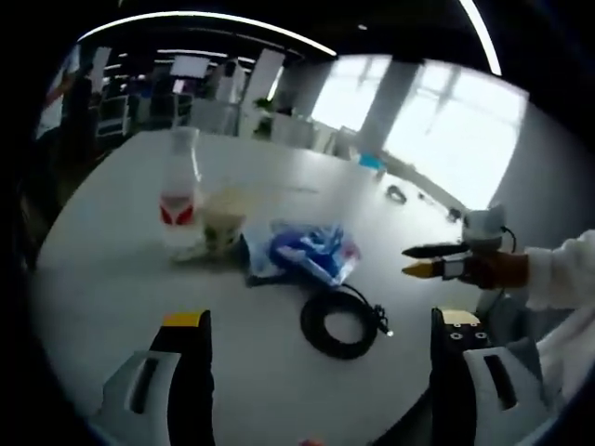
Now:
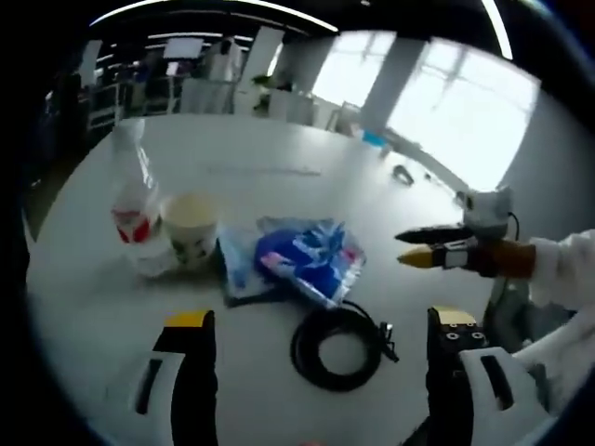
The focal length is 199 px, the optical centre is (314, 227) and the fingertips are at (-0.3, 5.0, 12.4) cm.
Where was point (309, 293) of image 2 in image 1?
[316, 272]
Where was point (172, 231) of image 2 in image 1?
[207, 220]
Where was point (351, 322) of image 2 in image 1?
[351, 304]
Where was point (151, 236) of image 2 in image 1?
[191, 221]
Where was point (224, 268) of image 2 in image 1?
[247, 254]
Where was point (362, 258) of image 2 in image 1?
[358, 253]
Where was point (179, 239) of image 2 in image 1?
[215, 226]
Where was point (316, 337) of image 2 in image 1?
[322, 312]
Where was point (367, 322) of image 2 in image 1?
[364, 304]
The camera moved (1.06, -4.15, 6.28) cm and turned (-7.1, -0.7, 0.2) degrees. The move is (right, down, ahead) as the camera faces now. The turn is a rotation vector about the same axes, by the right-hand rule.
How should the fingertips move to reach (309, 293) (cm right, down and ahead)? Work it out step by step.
In image 1: (316, 272)
Lens distortion: small
Corrected for the turn = (316, 272) rotated by (7.1, 0.7, -0.2) degrees = (318, 247)
Shift in y = 247 − 293 = -46 px
Pixels from centre = 247 − 227 = 20 px
Depth = (focal length × move down − pixels from centre × move ahead) ÷ shift = (199 × (-4.15) − 20 × 6.28) ÷ (-46) = (-825.85 − 125.6) ÷ (-46) = -951.45 ÷ (-46) = 20.7 cm
Right of the camera ≈ -0.6 cm
Down from the camera ≈ 7.1 cm
From the fingertips = (right, down, depth) − fingertips = (-0.6, 7.1, 20.7) − (-0.3, 5.0, 12.4) = (-0.3, 2.1, 8.3) cm
Between the fingers? no
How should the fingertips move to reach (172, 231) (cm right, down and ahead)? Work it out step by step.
In image 1: (207, 220)
Lens distortion: too large to triangulate
Depth ≈ 15.6 cm
Right of the camera ≈ -13.8 cm
Down from the camera ≈ 0.4 cm
From the fingertips = (right, down, depth) − fingertips = (-13.8, 0.4, 15.6) − (-0.3, 5.0, 12.4) = (-13.5, -4.6, 3.2) cm
Between the fingers? no
